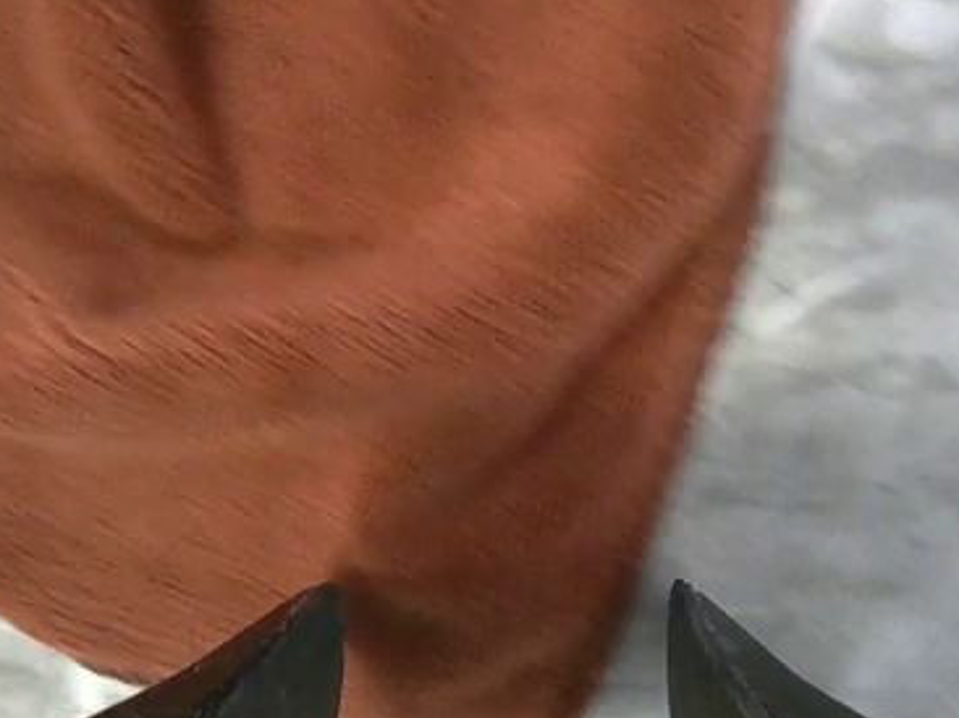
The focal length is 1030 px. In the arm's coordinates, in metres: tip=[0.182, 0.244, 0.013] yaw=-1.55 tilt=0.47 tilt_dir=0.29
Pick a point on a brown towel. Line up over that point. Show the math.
Brown towel: at (216, 239)
Spot straight below the gripper: (502, 611)
Gap right in the picture ≈ -0.037 m
Gap up in the picture ≈ 0.054 m
Picture right, in the arm's axes = (cos(yaw), sin(yaw)) = (cos(-1.55), sin(-1.55)) = (0.021, -1.000)
Picture up, in the arm's axes = (-sin(yaw), cos(yaw)) = (1.000, 0.021)
Move = gap right × picture right + gap up × picture up = -0.037 × (0.021, -1.000) + 0.054 × (1.000, 0.021) = (0.053, 0.038) m
Target = tip + move = (0.182, 0.244) + (0.053, 0.038) = (0.235, 0.282) m
Length of the move = √(0.053² + 0.038²) = 0.065 m
Already lined up (within 0.02 m)? 0.065 ≥ 0.02, so no
